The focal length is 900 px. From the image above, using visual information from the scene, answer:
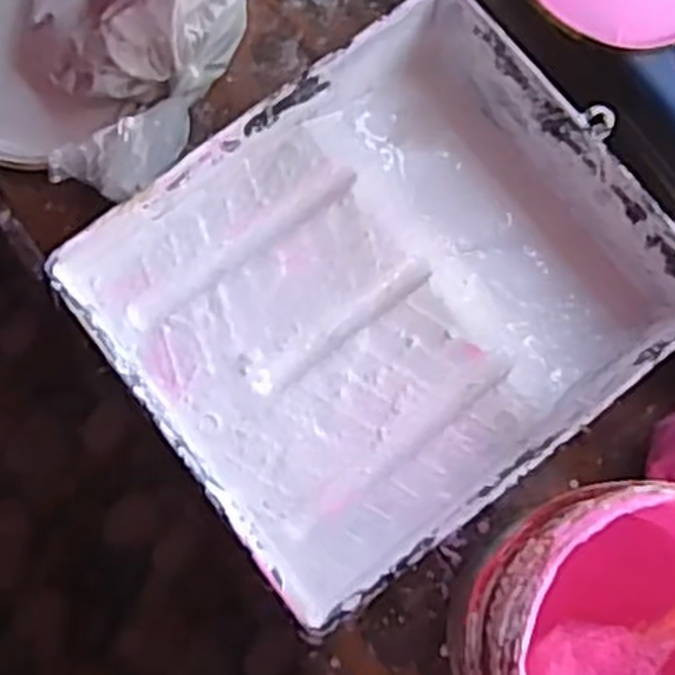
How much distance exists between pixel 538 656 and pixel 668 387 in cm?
20.2

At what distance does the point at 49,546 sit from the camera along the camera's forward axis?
132.1 centimetres

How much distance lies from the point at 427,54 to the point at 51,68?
27.3 centimetres

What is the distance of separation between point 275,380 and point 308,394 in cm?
2.4

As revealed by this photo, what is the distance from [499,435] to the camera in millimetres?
596

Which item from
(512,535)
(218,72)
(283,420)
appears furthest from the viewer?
(218,72)

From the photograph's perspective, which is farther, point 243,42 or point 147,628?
point 147,628

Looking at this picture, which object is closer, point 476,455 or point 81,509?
point 476,455

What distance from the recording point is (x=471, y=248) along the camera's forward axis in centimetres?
63.4

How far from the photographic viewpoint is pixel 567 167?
2.046 feet

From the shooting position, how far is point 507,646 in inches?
16.83

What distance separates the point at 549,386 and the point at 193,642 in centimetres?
85.2

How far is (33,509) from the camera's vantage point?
52.43 inches

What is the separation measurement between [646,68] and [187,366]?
14.46 inches

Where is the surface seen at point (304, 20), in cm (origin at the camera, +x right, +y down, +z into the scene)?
(-2.5, -24.1, 67.6)

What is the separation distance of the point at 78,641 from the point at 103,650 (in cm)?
4.1

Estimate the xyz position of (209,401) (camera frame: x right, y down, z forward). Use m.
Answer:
(-0.083, 0.041, 0.586)

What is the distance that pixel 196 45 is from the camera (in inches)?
24.04

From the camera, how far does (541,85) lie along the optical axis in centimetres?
60.4

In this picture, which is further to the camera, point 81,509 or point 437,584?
point 81,509

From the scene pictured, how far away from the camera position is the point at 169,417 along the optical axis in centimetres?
57.8

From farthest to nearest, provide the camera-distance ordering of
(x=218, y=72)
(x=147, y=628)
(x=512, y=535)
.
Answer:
1. (x=147, y=628)
2. (x=218, y=72)
3. (x=512, y=535)

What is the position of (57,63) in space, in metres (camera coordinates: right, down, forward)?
(-0.199, -0.195, 0.630)
